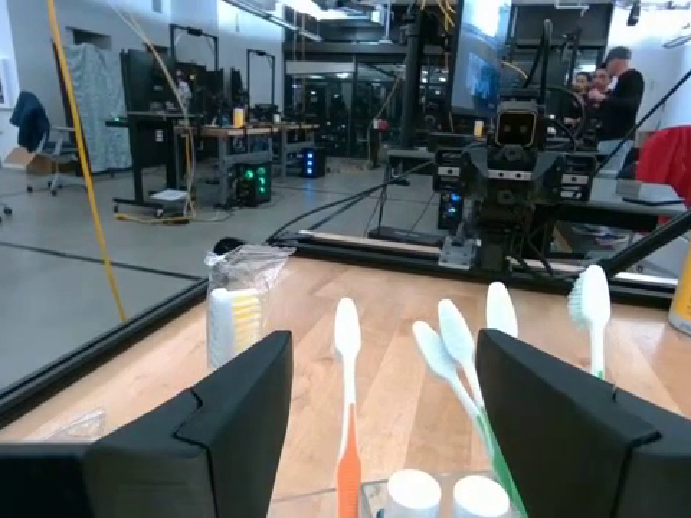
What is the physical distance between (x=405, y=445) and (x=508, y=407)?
0.303 meters

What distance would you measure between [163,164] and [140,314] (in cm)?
479.3

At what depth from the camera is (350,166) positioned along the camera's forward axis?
6.058 m

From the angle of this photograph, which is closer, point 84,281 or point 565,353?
point 565,353

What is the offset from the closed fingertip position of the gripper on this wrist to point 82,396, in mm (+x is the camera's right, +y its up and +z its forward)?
(-240, -101, 293)

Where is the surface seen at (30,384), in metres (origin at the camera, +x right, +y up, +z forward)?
(-0.265, -0.106, 0.384)

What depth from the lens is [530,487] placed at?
0.082 metres

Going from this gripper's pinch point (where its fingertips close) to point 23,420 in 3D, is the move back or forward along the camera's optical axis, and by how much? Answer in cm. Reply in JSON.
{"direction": "forward", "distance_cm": 25.7}

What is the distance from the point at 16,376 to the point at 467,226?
1.956m

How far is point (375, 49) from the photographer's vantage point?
18.260ft

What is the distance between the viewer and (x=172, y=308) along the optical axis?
557mm

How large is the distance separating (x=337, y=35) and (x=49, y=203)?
376.3cm

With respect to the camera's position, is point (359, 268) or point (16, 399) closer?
point (16, 399)

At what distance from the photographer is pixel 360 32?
18.322 ft

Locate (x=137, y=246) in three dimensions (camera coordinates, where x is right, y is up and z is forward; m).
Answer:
(-1.612, 0.093, 3.578)

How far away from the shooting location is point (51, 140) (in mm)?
5224

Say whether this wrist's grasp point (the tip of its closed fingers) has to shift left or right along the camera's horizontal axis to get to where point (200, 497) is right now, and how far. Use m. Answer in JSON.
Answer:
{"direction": "left", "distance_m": 0.026}

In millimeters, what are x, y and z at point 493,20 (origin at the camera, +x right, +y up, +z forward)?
(449, 726, 1424)

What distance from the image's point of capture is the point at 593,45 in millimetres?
4983

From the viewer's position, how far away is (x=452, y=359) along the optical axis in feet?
0.767

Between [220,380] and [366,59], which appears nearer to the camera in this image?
[220,380]

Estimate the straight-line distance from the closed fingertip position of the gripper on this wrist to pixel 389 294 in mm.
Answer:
566

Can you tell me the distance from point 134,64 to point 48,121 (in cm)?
145.8

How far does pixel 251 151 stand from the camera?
524.1 centimetres

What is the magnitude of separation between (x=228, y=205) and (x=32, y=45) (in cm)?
296.1

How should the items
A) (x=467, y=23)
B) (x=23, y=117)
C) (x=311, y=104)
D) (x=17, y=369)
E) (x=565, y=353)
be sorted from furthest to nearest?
(x=311, y=104)
(x=23, y=117)
(x=17, y=369)
(x=467, y=23)
(x=565, y=353)

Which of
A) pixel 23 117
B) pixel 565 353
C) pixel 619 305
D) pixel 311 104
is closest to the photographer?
pixel 565 353
